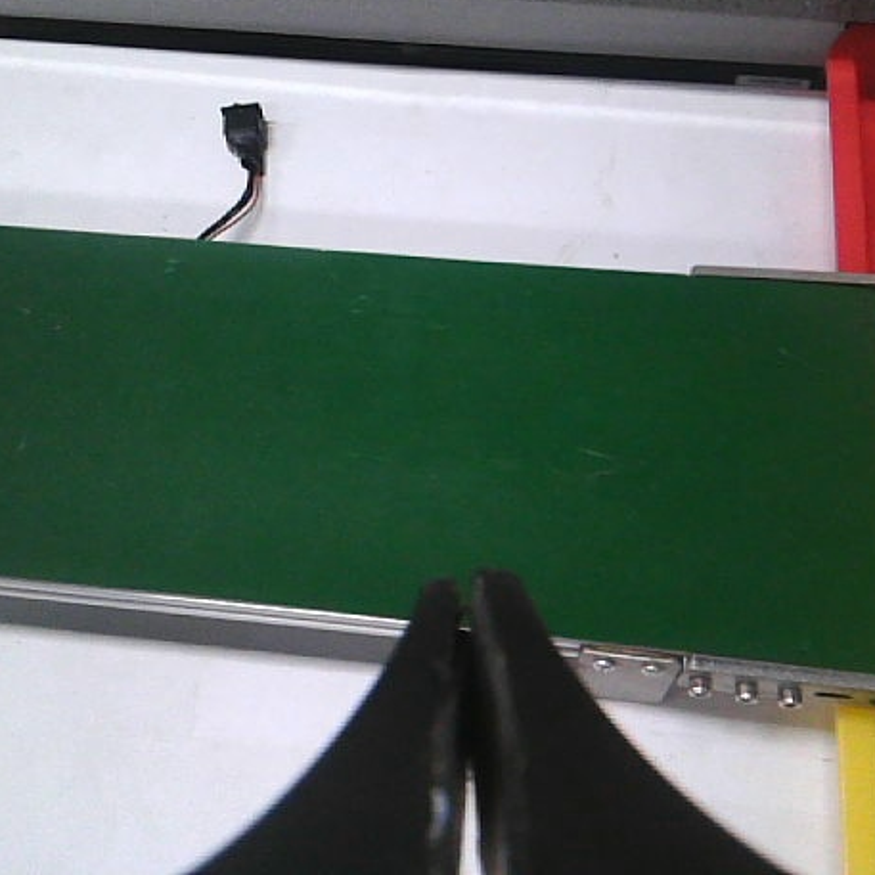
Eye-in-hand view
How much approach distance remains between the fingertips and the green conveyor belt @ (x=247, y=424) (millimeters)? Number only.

228

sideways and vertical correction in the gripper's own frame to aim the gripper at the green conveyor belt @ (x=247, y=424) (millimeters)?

left by 86, then down by 64

